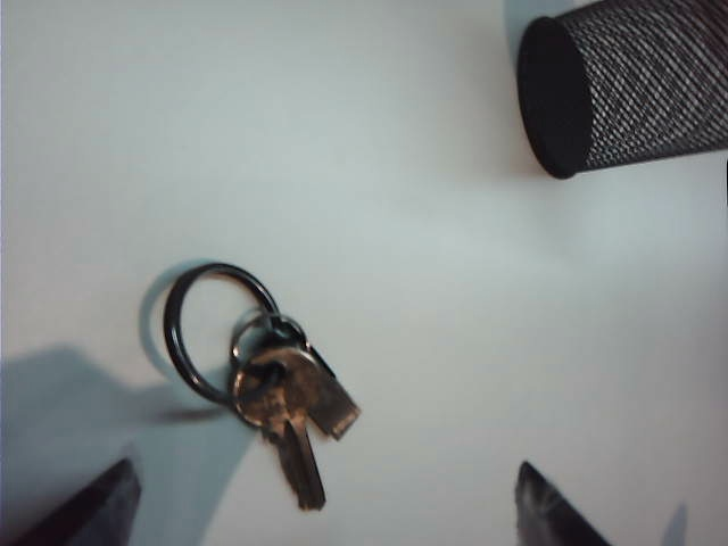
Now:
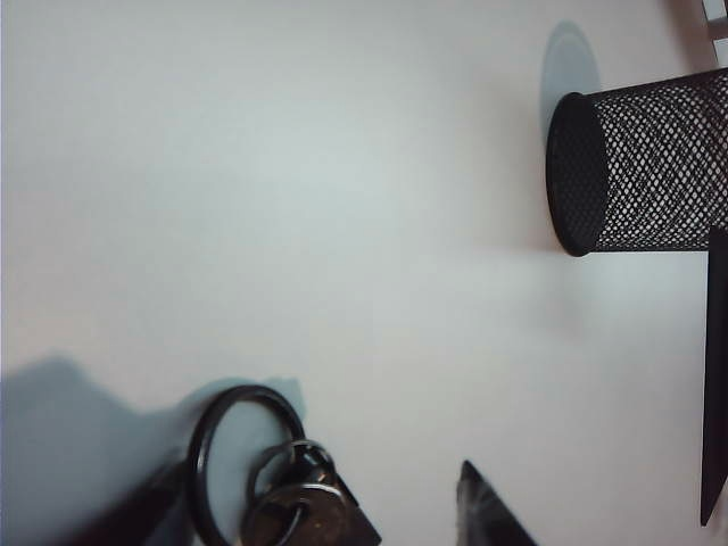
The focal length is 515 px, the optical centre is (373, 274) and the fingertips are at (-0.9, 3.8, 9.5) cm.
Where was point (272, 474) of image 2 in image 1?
[254, 345]
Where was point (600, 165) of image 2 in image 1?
[580, 87]
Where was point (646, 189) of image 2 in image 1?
[630, 107]
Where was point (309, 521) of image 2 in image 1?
[287, 380]
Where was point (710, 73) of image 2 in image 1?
out of view
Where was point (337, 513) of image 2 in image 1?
[311, 375]
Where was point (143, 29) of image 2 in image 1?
out of view
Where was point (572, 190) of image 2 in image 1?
[551, 109]
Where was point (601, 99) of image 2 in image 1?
[574, 23]
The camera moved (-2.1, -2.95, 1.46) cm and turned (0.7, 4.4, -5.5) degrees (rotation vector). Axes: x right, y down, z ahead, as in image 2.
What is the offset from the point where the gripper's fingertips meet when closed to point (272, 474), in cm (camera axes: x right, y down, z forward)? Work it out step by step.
In image 1: (254, 345)
Lens distortion: small
With the camera's turn undone = (254, 345) rotated by (-0.7, -4.4, 5.5) degrees = (205, 339)
Parallax in y = 339 - 474 = -135 px
Pixels from centre = 339 - 274 = 65 px
Depth = (focal length * move down - pixels from centre * move ahead) / parallax = (515 * (-2.95) - 65 * 1.46) / (-135) = (-1519.25 - 94.9) / (-135) = -1614.15 / (-135) = 12.0 cm
Right of the camera = (x - centre x) * depth / focal length = (272 - 373) * 12.0 / 515 = -2.4 cm
Down from the camera = (y - centre y) * depth / focal length = (474 - 274) * 12.0 / 515 = 4.7 cm
Offset = (right, down, depth) - fingertips = (-2.4, 4.7, 12.0) - (-0.9, 3.8, 9.5) = (-1.5, 0.9, 2.5) cm
Between the fingers? no
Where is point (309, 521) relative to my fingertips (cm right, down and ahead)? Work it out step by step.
In image 1: (287, 380)
Lens distortion: small
With the camera's turn undone = (287, 380) rotated by (-0.7, -4.4, 5.5) degrees = (235, 378)
Parallax in y = 378 - 521 = -143 px
Pixels from centre = 378 - 274 = 104 px
Depth = (focal length * move down - pixels from centre * move ahead) / parallax = (515 * (-2.95) - 104 * 1.46) / (-143) = (-1519.25 - 151.84) / (-143) = -1671.09 / (-143) = 11.7 cm
Right of the camera = (x - centre x) * depth / focal length = (309 - 373) * 11.7 / 515 = -1.5 cm
Down from the camera = (y - centre y) * depth / focal length = (521 - 274) * 11.7 / 515 = 5.6 cm
Offset = (right, down, depth) - fingertips = (-1.5, 5.6, 11.7) - (-0.9, 3.8, 9.5) = (-0.6, 1.8, 2.2) cm
Between the fingers? no
